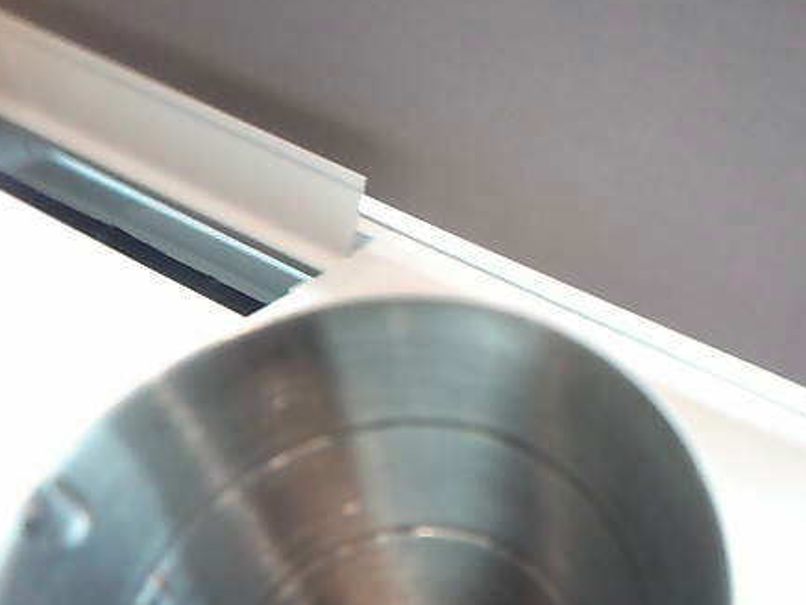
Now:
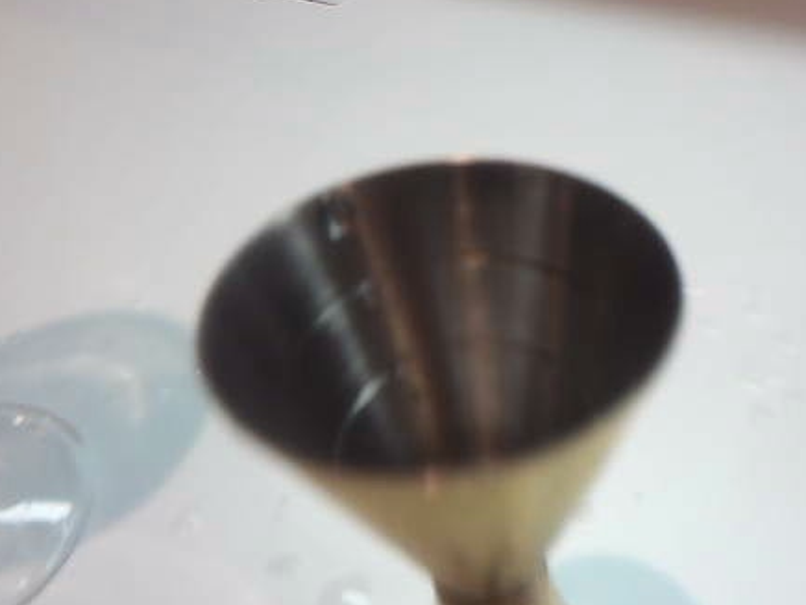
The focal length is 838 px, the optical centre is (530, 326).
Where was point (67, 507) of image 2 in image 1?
out of view
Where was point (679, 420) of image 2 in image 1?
out of view
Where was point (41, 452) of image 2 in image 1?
out of view
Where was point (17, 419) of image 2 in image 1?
out of view
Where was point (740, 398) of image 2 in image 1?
out of view
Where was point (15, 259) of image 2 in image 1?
out of view
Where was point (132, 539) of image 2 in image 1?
out of view
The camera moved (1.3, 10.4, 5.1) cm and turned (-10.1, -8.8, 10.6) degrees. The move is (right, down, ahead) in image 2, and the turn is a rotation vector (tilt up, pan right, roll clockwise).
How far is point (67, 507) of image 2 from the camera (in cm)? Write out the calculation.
Match in image 1: out of view, so can't triangulate
Depth by eye ≈ 20.2 cm
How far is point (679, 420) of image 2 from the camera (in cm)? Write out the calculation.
Match in image 1: out of view, so can't triangulate
Depth by eye ≈ 21.8 cm
